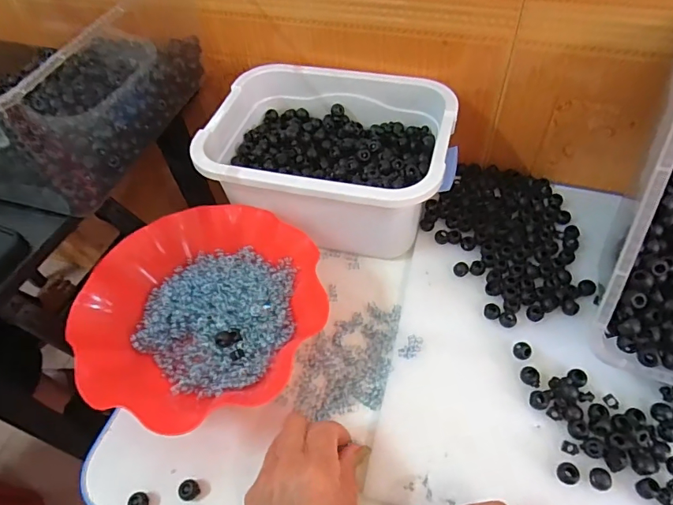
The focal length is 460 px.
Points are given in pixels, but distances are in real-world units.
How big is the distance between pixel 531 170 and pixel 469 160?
75mm

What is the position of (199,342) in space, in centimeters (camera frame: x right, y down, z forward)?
(-13.4, 8.8, 44.5)

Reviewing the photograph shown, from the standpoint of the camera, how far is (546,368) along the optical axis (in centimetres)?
40.6

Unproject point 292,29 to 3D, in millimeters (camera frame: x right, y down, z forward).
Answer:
(-51, -260, 531)

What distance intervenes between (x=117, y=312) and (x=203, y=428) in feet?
0.489

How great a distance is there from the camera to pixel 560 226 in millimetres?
499

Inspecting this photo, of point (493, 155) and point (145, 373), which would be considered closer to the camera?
point (145, 373)

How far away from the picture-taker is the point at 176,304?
46.0 centimetres

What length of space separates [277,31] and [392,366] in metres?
0.405

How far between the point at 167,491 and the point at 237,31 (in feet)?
1.646

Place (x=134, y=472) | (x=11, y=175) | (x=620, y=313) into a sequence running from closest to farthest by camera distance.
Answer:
1. (x=620, y=313)
2. (x=134, y=472)
3. (x=11, y=175)

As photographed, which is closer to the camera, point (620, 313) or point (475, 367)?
point (620, 313)

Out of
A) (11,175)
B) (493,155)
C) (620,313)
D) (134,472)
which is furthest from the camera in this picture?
(493,155)

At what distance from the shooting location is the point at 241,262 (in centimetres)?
48.2

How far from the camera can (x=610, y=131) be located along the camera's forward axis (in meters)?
0.491

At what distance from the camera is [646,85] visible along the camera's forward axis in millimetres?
440

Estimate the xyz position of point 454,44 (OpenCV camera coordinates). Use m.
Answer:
(0.123, -0.217, 0.474)

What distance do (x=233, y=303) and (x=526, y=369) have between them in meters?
0.278

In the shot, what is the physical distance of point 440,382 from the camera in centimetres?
41.0

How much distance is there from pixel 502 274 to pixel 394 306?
11.5 centimetres

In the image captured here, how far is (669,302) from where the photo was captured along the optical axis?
354mm

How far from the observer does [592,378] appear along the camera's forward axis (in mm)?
396
